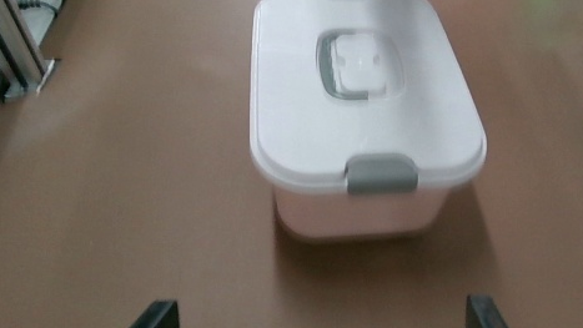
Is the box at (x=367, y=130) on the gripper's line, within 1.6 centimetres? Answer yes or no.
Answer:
no
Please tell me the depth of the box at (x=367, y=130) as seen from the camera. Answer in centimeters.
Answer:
47.3
